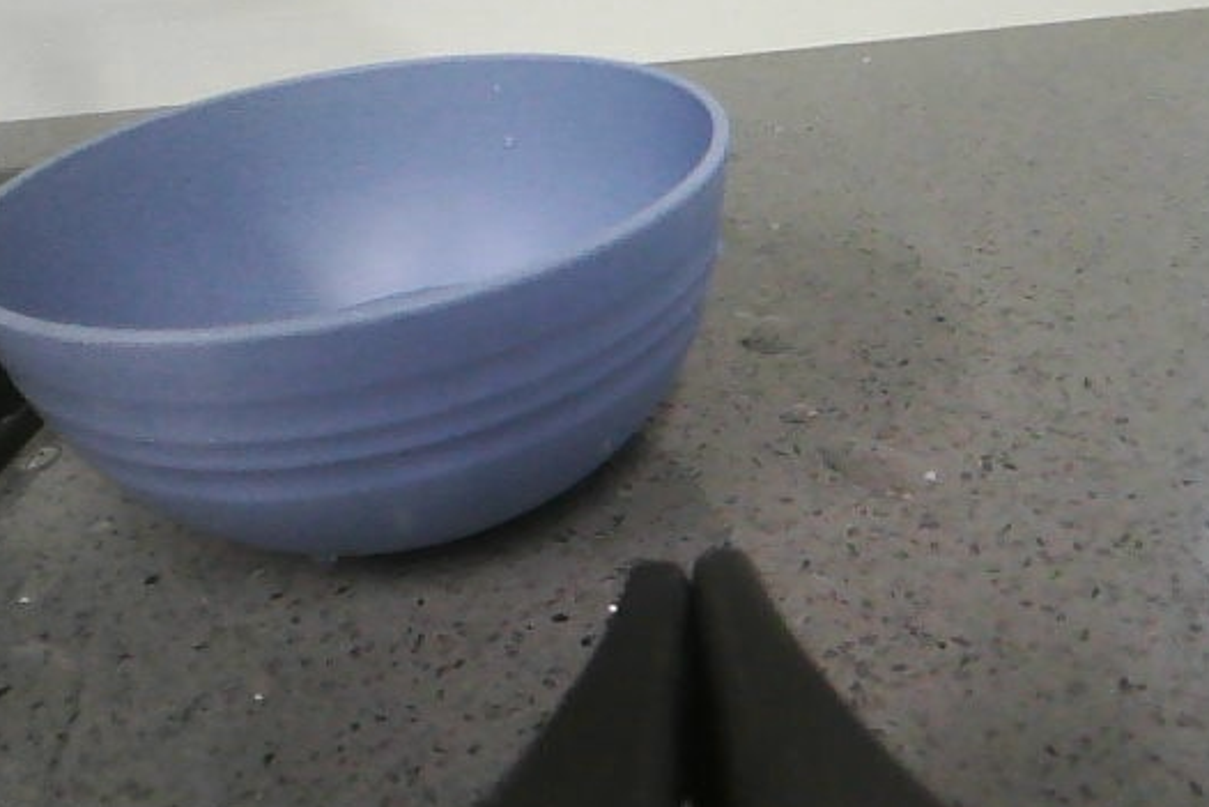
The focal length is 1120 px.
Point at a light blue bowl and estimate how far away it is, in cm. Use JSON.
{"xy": [389, 371], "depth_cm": 16.9}
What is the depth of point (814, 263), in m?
0.337
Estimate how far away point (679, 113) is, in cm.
25.3
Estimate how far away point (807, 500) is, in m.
0.236
